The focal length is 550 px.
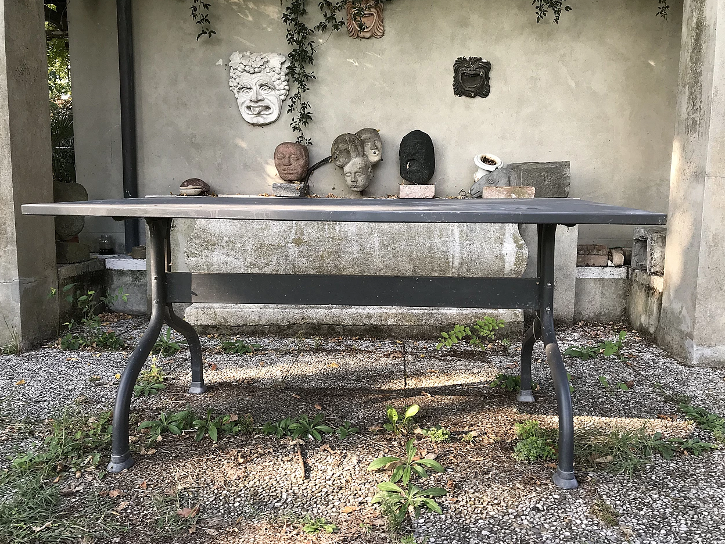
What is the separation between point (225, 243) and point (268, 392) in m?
1.45

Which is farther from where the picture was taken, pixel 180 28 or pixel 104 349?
pixel 180 28

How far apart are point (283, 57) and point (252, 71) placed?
0.30 meters

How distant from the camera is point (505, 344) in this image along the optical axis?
3746 millimetres

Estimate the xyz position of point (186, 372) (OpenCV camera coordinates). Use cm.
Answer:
(-101, 58, 316)

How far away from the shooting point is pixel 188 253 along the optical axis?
3.95 metres

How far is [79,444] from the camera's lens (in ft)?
7.15

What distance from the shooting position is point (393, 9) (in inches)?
192

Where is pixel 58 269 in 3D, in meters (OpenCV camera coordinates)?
(-2.19, -0.01, 3.94)

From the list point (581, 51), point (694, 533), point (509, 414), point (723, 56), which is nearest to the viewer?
point (694, 533)

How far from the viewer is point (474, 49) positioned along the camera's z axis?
488 cm

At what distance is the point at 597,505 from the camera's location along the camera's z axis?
1.82 meters

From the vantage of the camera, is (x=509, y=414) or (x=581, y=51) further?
(x=581, y=51)

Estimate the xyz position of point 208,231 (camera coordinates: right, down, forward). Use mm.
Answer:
(-1101, -294, 3932)

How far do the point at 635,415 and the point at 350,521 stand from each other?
5.10 ft

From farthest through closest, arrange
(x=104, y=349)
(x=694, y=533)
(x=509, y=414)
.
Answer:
(x=104, y=349), (x=509, y=414), (x=694, y=533)

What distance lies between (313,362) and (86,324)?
1.84 meters

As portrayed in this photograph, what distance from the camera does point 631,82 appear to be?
4.79m

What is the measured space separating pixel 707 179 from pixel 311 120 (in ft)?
10.5

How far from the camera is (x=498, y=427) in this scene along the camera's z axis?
2.42 metres

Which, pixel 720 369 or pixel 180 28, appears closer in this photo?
pixel 720 369

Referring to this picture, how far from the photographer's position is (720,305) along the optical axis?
125 inches

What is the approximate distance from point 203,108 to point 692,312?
167 inches
